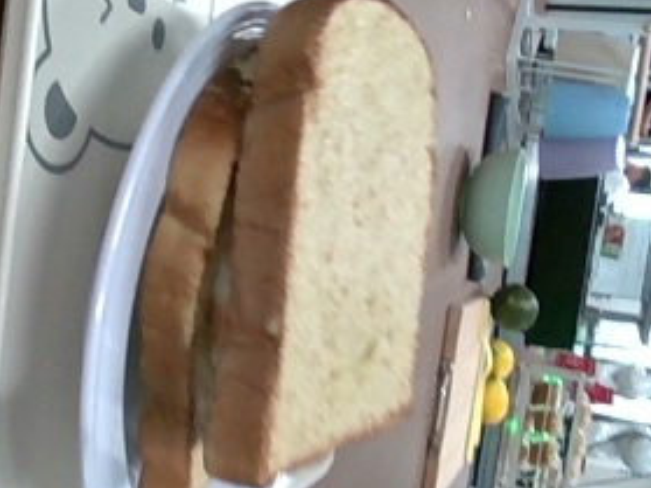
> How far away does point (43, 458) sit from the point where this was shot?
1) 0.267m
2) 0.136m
1) 0.267m
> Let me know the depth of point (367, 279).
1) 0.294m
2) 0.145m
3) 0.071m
1) 0.294m
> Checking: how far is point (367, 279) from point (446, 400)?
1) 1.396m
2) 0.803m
2) 0.803m
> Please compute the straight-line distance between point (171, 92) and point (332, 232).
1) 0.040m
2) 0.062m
2) 0.062m
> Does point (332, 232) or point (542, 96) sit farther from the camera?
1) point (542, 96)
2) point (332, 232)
1) point (542, 96)
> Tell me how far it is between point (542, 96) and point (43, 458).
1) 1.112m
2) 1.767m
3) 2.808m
1) 1.112m
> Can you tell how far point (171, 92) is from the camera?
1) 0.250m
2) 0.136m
1) 0.250m
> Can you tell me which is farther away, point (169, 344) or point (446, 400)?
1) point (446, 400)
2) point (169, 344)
1) point (446, 400)
